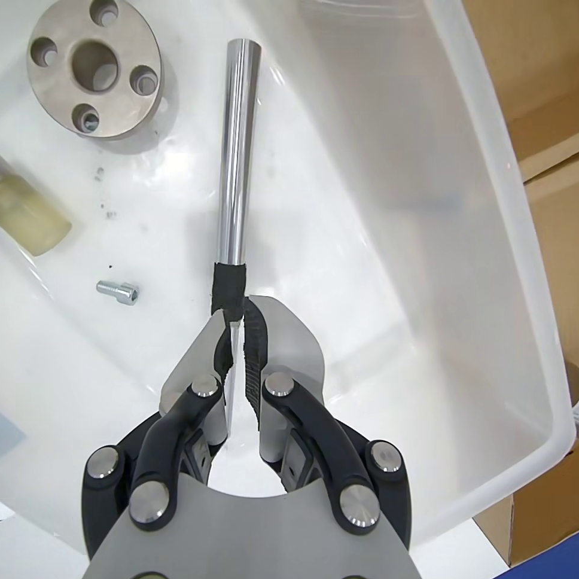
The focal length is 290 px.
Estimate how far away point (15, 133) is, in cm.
13.8
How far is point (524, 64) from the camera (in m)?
0.15
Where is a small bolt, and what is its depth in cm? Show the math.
Position in the image: (125, 292)
Endpoints: (96, 284), (137, 297)
Span in pixels = √((137 − 96)² + (297 − 284)²) = 43 px
True span ≈ 2.4 cm
Distance from the camera = focal length × true span / span in pixels = 290 × 2.4 / 43 = 16.2 cm
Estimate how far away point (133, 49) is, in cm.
11.3
